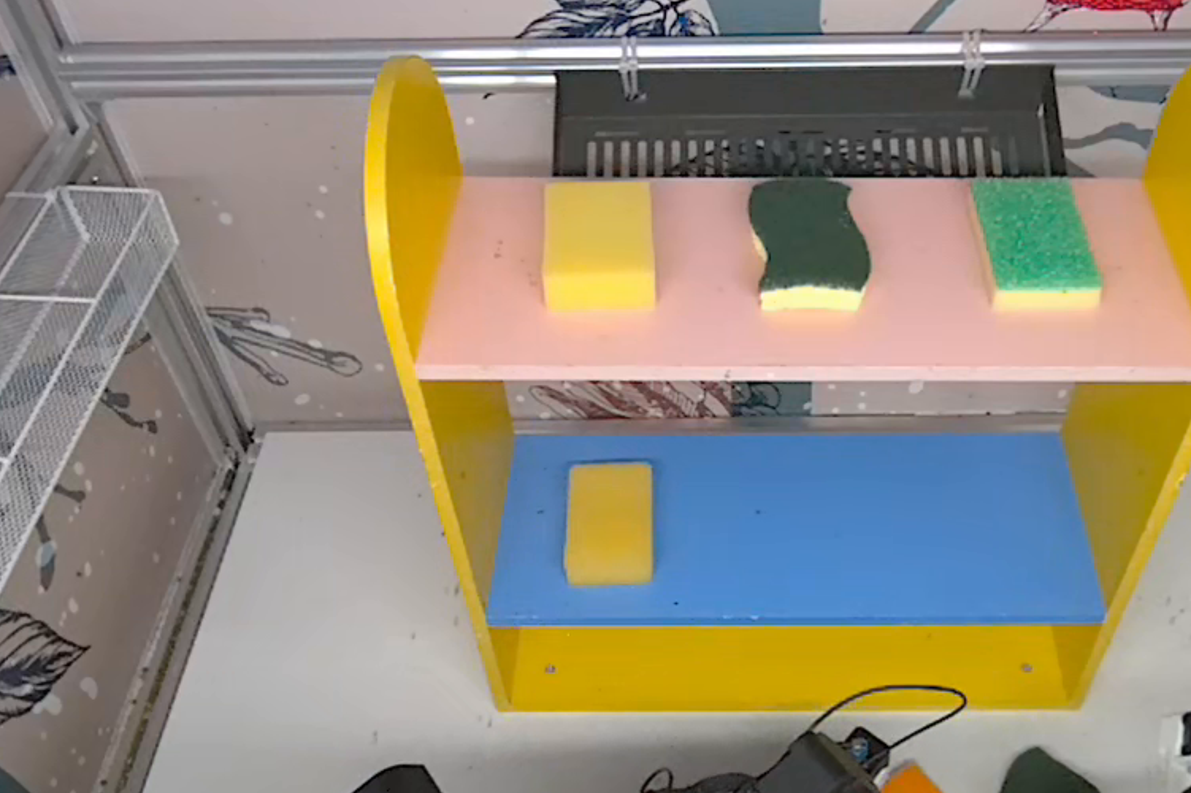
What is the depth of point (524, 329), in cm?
74.5
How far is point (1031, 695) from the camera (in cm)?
101.3
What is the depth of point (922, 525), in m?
0.958
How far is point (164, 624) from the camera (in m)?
1.138
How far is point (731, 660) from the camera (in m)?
1.032
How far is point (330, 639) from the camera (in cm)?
106.5
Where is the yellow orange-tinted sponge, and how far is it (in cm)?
(608, 505), 94.6 cm
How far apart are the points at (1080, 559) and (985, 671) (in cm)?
14.9
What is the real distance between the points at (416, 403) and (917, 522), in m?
0.431
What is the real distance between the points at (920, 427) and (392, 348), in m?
0.715
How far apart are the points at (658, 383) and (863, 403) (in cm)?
22.6
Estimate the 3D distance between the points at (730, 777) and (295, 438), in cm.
74.7
